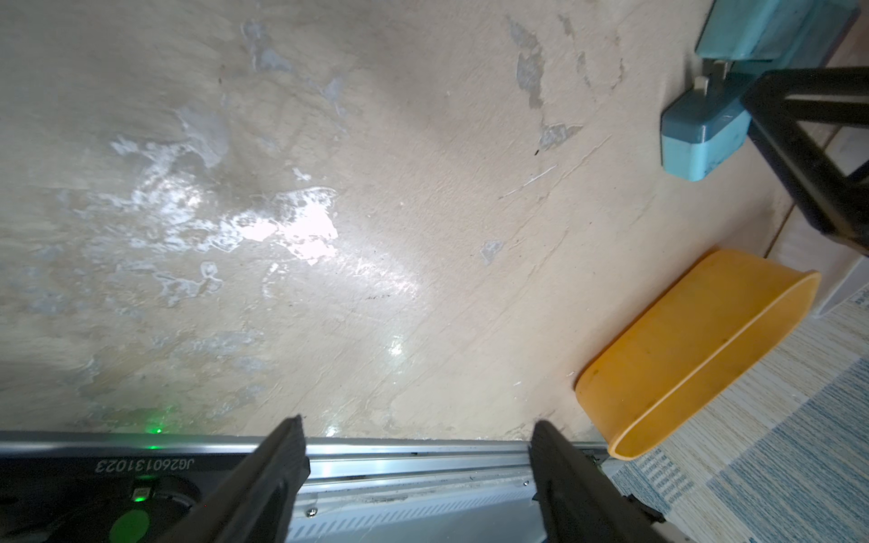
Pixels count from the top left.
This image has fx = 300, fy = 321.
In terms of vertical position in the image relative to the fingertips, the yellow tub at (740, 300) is further up.
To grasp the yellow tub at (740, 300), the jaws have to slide right.
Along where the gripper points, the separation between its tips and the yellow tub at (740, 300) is 17.1 centimetres.
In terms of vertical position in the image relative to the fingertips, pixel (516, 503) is further down.
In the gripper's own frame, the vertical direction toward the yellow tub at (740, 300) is down.
